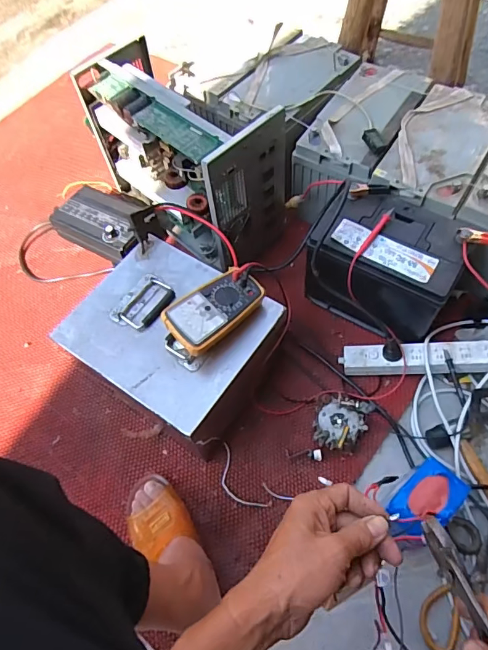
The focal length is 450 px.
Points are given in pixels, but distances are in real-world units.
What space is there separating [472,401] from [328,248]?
14.16 inches

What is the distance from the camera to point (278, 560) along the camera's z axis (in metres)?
0.36

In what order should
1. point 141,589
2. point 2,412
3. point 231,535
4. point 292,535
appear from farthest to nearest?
point 2,412 → point 231,535 → point 141,589 → point 292,535

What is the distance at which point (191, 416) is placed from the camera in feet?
2.21

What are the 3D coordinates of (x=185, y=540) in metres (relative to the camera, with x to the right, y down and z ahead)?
(-0.089, 0.324, 0.678)

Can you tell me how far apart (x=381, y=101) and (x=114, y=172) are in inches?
23.99

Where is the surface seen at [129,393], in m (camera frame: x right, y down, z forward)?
(-0.178, 0.107, 0.698)

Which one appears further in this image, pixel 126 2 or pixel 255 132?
pixel 126 2

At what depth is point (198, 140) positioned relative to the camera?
774 millimetres

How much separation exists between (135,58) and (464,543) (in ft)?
3.59

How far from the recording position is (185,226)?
101.8 cm

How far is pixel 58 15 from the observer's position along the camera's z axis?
69.06 inches

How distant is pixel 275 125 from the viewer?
2.561ft

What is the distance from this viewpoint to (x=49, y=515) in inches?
16.19

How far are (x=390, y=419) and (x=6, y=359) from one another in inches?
30.58

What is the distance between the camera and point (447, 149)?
85.8 cm

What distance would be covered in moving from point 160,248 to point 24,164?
26.82 inches

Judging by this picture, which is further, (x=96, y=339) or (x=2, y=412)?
(x=2, y=412)

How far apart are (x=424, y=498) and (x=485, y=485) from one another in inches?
7.35

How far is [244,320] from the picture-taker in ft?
2.42

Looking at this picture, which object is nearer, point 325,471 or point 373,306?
point 325,471

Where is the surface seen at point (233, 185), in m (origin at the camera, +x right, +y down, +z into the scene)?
(-0.020, -0.276, 0.889)

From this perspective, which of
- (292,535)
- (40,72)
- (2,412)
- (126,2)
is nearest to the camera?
(292,535)
